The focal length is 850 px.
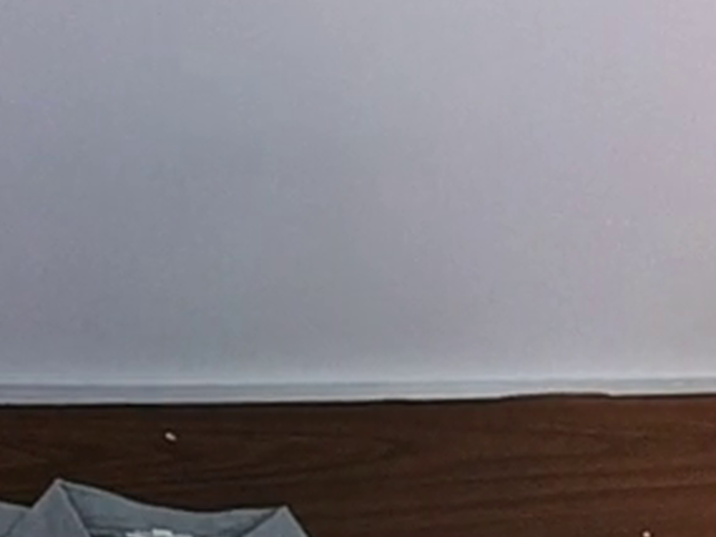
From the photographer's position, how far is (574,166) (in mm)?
532

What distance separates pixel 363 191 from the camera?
1.731 feet

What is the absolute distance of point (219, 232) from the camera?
531 mm

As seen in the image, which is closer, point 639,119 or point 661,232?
point 639,119

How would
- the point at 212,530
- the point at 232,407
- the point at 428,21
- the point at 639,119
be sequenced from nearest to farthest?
the point at 212,530, the point at 428,21, the point at 639,119, the point at 232,407

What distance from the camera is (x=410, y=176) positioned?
525mm

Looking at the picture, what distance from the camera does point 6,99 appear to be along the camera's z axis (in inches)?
18.46

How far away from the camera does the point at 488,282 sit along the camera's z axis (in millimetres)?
571

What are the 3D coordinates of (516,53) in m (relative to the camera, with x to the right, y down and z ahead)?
(0.093, -0.130, 0.490)

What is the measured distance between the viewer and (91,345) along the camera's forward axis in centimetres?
56.3

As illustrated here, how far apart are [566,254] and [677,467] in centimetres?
16.7

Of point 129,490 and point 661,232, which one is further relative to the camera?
point 661,232

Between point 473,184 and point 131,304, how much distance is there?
237 mm

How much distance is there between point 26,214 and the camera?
508mm

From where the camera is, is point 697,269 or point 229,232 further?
point 697,269

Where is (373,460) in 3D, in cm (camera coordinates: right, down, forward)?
(0.9, 12.2, 52.8)

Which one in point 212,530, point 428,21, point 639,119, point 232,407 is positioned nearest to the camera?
point 212,530

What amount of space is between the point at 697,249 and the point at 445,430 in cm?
22.4

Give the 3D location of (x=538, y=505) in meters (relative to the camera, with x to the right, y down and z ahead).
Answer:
(0.113, 0.147, 0.503)

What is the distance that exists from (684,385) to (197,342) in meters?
0.371

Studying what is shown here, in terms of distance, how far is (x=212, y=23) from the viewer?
462 mm

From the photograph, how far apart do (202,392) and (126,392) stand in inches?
2.09

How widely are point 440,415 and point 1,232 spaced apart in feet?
1.046
